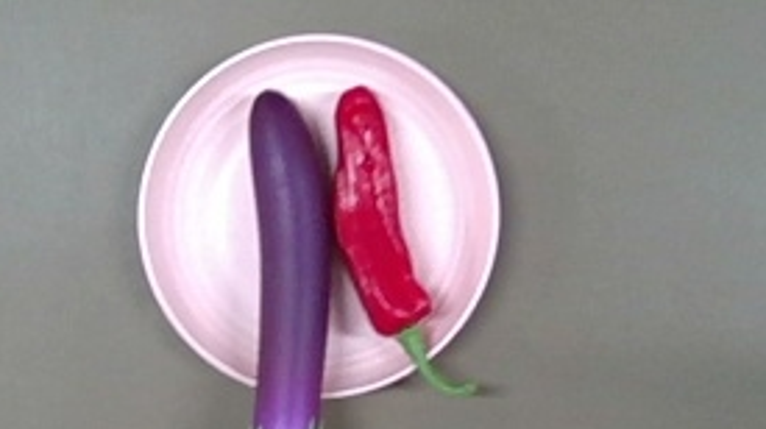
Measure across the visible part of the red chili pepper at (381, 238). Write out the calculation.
Physical size: about 15.7 cm
Opposite edges: (337, 108), (430, 382)
Apparent size = sqrt((430 - 337)^2 + (382 - 108)^2) = 289 px
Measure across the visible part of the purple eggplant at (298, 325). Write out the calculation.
Physical size: about 3.5 cm
Opposite edges: (261, 325), (328, 326)
Apparent size = sqrt((328 - 261)^2 + (326 - 325)^2) = 67 px
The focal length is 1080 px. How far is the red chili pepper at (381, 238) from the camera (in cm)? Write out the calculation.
Distance from the camera = focal length * physical size / apparent size = 1080 * 15.7 / 289 = 58.7 cm
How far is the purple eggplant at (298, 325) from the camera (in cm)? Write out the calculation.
Distance from the camera = focal length * physical size / apparent size = 1080 * 3.5 / 67 = 56.4 cm
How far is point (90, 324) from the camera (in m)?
0.638
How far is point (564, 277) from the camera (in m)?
0.617
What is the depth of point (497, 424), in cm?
62.9
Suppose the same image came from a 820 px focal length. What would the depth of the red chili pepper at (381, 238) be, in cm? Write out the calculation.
Distance from the camera = focal length * physical size / apparent size = 820 * 15.7 / 289 = 44.5 cm
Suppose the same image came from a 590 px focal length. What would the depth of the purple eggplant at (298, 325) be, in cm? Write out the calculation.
Distance from the camera = focal length * physical size / apparent size = 590 * 3.5 / 67 = 30.8 cm
